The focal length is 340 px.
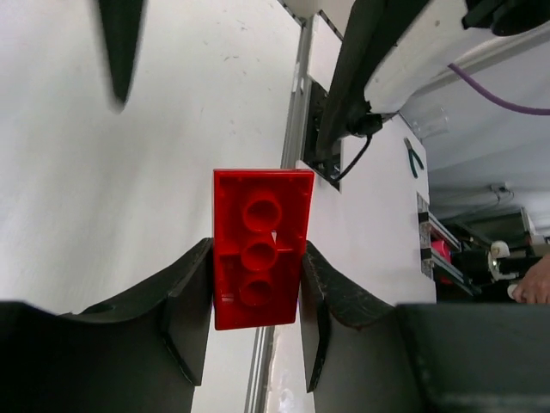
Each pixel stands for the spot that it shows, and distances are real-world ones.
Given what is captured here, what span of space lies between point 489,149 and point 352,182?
78.3cm

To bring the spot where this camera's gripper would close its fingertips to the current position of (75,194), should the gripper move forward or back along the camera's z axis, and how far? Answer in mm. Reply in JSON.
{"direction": "forward", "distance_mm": 162}

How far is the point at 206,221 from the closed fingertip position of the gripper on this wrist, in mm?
273

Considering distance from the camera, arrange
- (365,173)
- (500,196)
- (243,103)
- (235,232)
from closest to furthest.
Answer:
(235,232)
(243,103)
(365,173)
(500,196)

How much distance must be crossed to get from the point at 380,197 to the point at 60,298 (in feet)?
2.198

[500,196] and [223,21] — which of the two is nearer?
[223,21]

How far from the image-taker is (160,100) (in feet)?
1.319

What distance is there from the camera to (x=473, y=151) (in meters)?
1.191

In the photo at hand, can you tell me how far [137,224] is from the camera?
1.143ft

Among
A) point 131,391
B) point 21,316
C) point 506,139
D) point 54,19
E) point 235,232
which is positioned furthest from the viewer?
point 506,139

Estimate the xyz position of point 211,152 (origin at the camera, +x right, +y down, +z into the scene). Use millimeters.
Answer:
(-74, -75, 444)

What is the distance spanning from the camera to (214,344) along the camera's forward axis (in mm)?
384

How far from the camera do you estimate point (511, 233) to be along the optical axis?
105.89 inches

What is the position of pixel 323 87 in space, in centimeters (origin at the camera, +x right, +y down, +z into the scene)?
(11.3, -25.1, 69.2)

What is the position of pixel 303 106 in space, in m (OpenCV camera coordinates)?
(0.065, -0.190, 0.620)

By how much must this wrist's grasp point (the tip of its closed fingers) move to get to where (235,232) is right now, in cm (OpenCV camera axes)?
(-0.6, -0.9, -3.4)

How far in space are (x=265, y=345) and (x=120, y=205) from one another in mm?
251

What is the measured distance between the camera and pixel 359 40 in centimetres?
13.4

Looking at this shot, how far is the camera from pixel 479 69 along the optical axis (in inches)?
31.01

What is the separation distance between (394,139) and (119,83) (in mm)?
906

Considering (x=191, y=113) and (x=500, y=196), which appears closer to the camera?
(x=191, y=113)

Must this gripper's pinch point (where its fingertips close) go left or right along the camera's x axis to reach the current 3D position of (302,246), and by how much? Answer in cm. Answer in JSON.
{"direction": "right", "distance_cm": 1.8}

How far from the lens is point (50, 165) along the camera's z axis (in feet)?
0.987

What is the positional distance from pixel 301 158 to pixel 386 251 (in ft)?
1.049

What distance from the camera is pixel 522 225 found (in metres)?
2.648

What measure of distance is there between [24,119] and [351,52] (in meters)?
0.294

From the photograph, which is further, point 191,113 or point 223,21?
point 223,21
